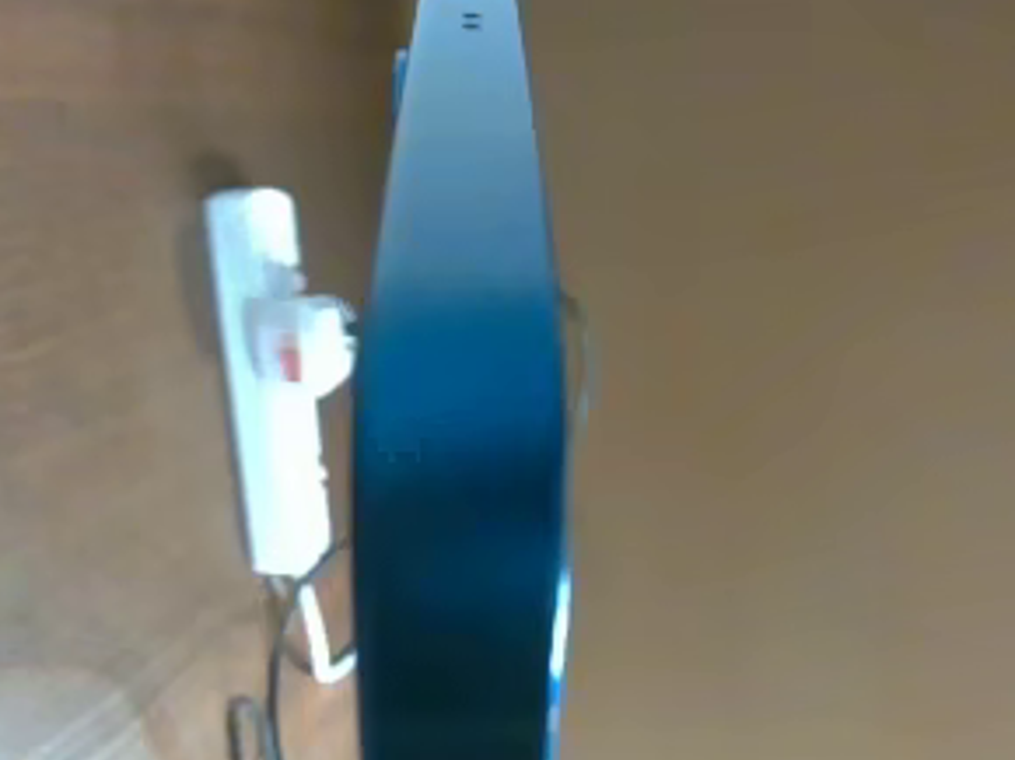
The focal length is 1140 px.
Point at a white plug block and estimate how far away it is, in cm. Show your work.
Position in the image: (260, 299)
Opposite edges: (266, 190), (310, 569)
Size in the image = √((310 − 266)² + (569 − 190)²) = 382 px
True size ≈ 20.7 cm
Distance from the camera = focal length × true size / size in the image = 1140 × 20.7 / 382 = 61.8 cm
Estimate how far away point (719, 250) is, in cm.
89.8
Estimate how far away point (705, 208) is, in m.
0.895
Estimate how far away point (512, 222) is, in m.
0.069
